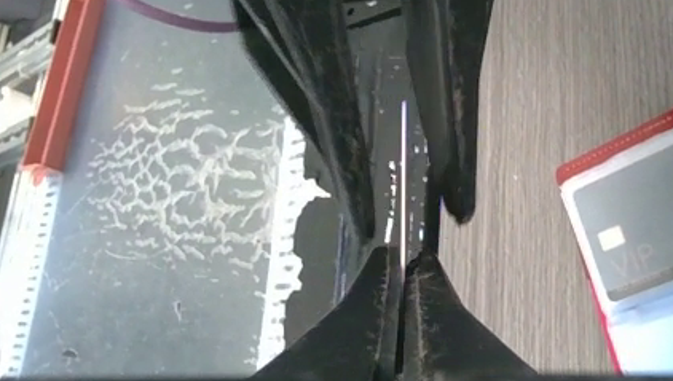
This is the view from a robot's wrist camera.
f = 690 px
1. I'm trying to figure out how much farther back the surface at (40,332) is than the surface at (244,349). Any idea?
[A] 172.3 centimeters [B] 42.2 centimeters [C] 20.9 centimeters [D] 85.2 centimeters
C
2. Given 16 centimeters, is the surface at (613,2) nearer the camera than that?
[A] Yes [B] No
B
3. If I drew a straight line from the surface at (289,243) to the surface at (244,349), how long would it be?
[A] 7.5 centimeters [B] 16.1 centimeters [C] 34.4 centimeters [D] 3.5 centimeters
A
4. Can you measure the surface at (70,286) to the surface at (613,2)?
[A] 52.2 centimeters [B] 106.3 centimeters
A
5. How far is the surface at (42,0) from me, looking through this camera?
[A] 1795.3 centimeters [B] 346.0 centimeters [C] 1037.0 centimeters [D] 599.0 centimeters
B
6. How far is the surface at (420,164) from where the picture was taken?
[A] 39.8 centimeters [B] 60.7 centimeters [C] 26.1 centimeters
A
